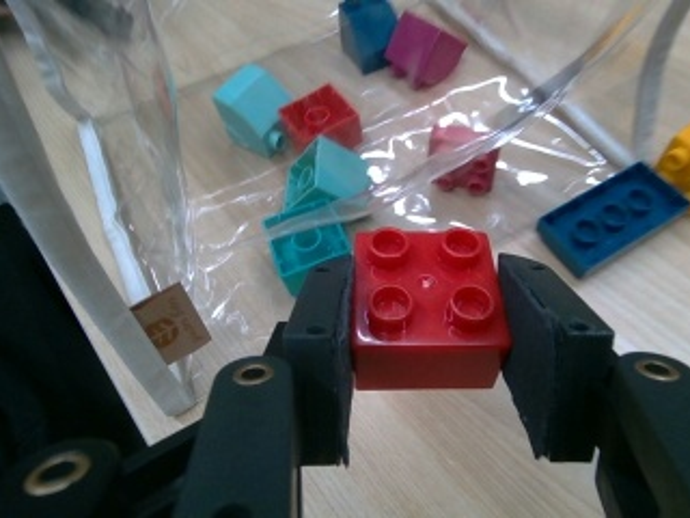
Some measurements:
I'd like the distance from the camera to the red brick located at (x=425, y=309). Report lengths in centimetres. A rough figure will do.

About 10 cm.

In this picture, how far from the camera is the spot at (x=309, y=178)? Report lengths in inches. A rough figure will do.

About 8 in.

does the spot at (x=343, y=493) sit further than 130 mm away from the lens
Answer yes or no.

Yes.

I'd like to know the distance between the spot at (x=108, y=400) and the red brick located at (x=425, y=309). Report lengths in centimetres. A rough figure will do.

About 26 cm.

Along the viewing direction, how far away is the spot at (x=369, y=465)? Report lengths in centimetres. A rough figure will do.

About 18 cm.

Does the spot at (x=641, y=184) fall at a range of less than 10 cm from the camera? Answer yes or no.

No.

